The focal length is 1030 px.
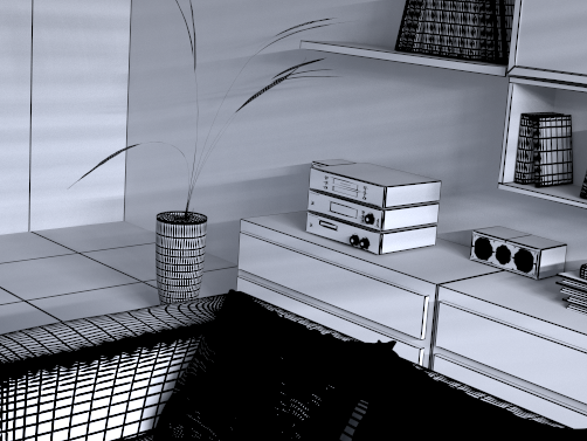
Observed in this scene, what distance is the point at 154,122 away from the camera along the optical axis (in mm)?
5887

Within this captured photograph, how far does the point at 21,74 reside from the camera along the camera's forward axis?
561 centimetres

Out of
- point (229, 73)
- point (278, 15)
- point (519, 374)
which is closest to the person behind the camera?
point (519, 374)

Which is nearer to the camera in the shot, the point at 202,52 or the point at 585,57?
the point at 585,57

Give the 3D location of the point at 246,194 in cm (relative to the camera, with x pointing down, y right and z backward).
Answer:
(-13, -24, -532)

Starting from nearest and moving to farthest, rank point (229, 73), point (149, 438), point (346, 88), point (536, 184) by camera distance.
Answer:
point (149, 438) < point (536, 184) < point (346, 88) < point (229, 73)

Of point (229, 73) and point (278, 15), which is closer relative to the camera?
point (278, 15)

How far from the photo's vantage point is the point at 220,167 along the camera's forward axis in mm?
5460

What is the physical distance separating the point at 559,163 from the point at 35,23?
10.3 ft

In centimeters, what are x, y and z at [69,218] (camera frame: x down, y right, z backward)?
(-2, -128, -599)

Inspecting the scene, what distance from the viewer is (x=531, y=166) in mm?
3720

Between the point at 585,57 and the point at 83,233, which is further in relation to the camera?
the point at 83,233

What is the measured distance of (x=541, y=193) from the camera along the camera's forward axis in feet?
11.8

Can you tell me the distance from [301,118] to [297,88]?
0.48 ft

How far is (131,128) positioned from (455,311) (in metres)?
3.06

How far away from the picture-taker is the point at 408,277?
374 cm

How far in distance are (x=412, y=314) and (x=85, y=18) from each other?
9.81ft

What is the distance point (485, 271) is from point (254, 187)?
1728mm

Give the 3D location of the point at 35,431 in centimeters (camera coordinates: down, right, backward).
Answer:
(49, -60, -248)

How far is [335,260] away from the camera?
4.03 m

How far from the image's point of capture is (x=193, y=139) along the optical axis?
562cm

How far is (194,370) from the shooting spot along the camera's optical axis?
257 cm

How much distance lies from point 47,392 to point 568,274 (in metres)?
1.83
